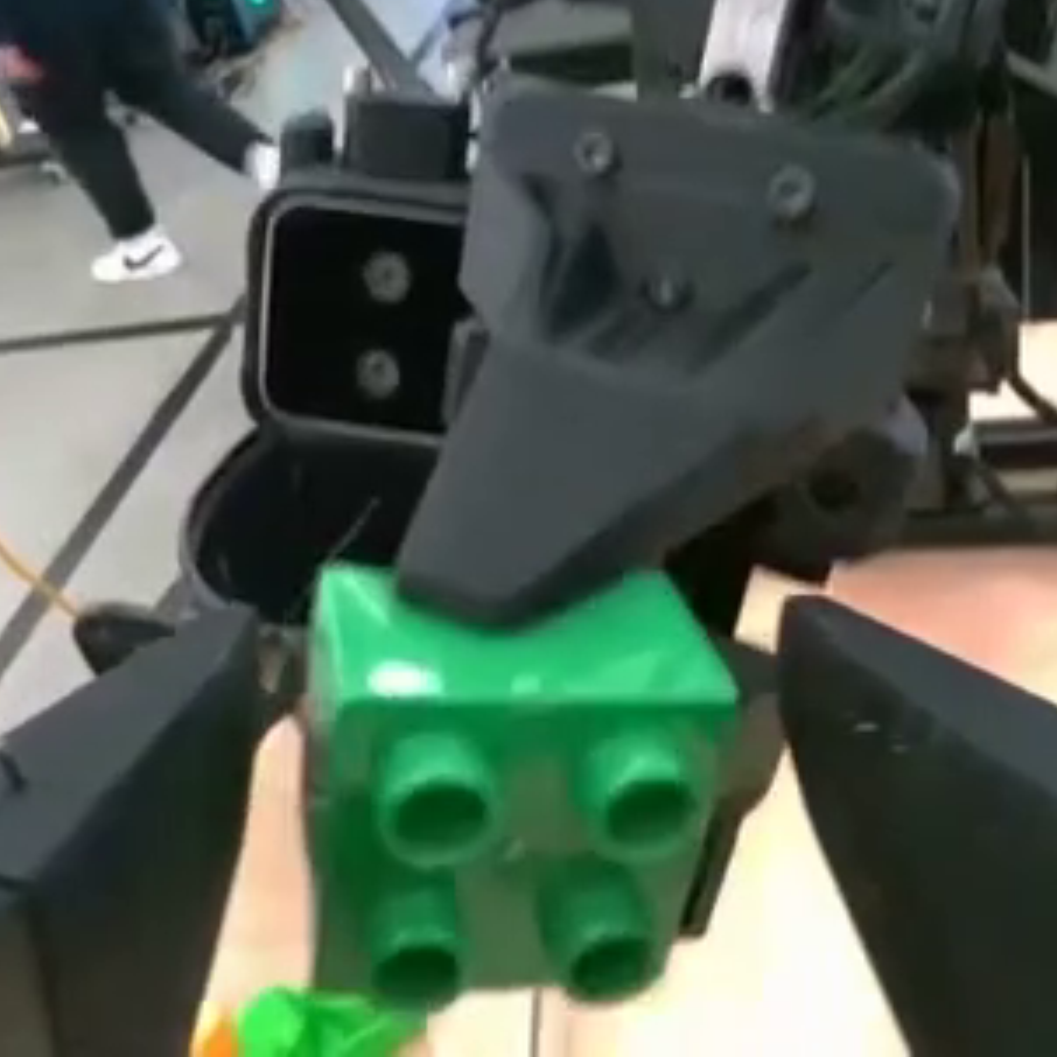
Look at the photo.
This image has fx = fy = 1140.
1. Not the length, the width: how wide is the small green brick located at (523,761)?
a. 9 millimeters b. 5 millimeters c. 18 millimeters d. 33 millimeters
d.
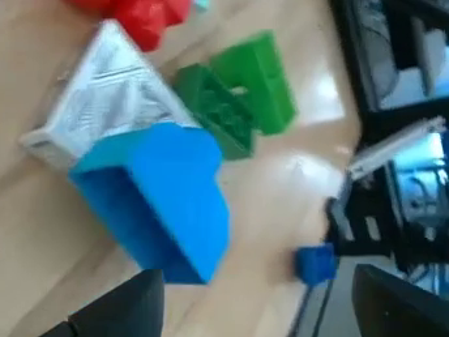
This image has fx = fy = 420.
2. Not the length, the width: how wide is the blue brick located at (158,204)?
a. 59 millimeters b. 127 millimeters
a.
